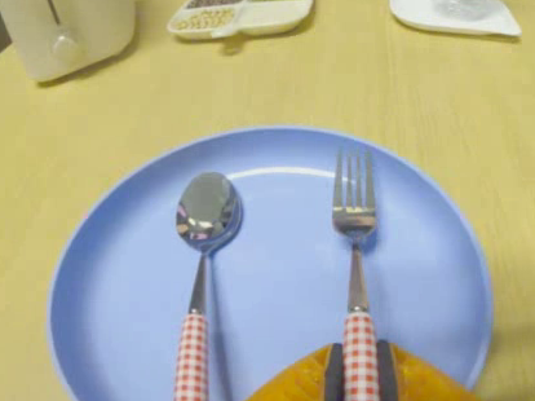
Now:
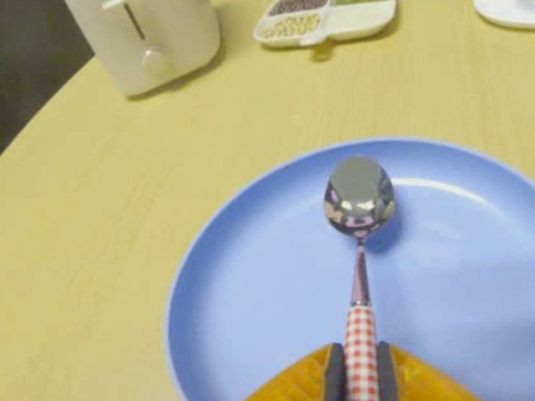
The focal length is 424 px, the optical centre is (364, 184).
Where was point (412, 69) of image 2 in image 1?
[319, 65]
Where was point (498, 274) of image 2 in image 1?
[387, 267]
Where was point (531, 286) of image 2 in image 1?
[425, 280]
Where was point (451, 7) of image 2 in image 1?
[367, 8]
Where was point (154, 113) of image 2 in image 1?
[61, 99]
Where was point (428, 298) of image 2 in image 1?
[314, 289]
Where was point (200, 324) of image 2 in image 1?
[86, 310]
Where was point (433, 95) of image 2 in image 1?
[336, 90]
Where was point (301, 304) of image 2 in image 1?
[185, 293]
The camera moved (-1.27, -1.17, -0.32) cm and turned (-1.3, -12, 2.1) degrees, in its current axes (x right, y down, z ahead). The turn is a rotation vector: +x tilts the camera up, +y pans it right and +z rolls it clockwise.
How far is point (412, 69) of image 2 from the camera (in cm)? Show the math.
Same point in image 1: (319, 65)
Lens distortion: too large to triangulate
Depth ~ 37.0 cm
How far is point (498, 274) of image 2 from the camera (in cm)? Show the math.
Same point in image 1: (387, 267)
Lens distortion: too large to triangulate
Depth ~ 20.9 cm
